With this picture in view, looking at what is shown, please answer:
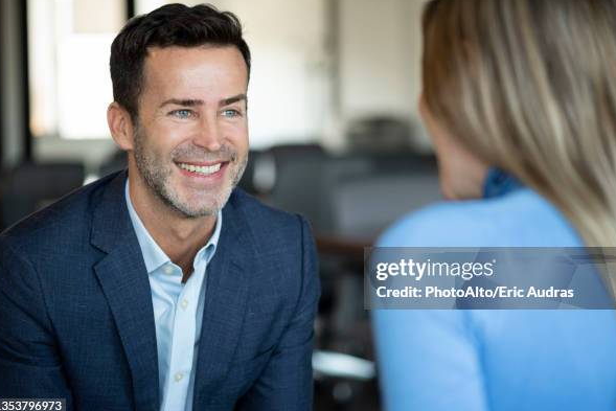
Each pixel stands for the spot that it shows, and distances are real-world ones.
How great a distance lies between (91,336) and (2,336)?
134 mm

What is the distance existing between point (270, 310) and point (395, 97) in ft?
23.0

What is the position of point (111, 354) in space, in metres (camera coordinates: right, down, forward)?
(-0.30, 0.23, 1.41)

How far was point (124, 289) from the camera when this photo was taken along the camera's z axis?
1404mm

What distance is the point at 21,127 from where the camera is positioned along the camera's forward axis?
22.0 ft

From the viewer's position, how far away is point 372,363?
13.5 ft

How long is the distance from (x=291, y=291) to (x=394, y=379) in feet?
2.26

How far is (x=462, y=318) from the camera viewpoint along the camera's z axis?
0.85 metres

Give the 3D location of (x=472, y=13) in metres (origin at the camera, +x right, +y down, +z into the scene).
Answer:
(0.16, -0.19, 0.89)

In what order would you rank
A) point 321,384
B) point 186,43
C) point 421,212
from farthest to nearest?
1. point 321,384
2. point 186,43
3. point 421,212

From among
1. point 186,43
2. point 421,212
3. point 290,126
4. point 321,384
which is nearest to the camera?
point 421,212

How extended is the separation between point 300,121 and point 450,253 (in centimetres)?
746

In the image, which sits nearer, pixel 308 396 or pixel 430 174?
pixel 308 396

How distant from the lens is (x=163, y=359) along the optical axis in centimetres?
144

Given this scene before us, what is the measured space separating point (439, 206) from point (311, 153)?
11.1 feet

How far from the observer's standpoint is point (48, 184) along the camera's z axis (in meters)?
2.99

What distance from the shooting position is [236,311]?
4.84 feet

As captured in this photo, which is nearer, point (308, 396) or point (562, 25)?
point (562, 25)

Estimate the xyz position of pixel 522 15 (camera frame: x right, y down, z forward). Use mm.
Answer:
(207, -183, 879)

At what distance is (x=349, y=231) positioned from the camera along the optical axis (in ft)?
11.5

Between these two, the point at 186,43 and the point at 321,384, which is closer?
the point at 186,43

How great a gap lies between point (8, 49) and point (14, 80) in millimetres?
218

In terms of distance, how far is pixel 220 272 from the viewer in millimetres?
1484
